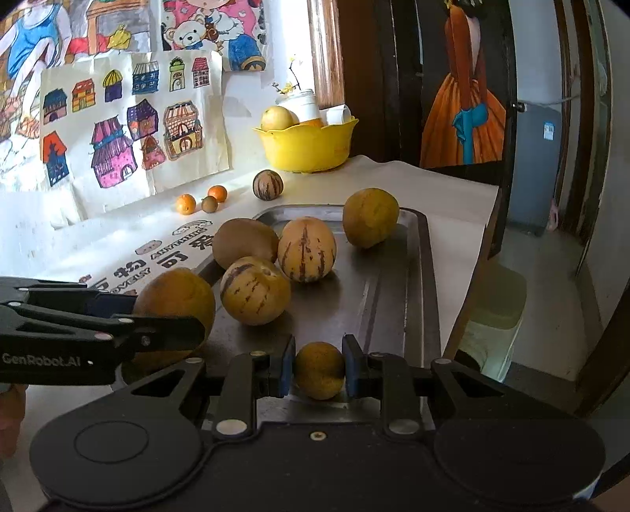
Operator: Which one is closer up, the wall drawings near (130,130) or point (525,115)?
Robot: wall drawings near (130,130)
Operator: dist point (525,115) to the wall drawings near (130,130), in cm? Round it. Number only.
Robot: 183
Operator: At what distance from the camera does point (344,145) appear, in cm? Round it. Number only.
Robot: 52
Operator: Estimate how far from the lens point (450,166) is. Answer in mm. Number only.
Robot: 930
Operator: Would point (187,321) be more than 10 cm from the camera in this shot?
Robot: yep
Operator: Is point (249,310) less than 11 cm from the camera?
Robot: nope
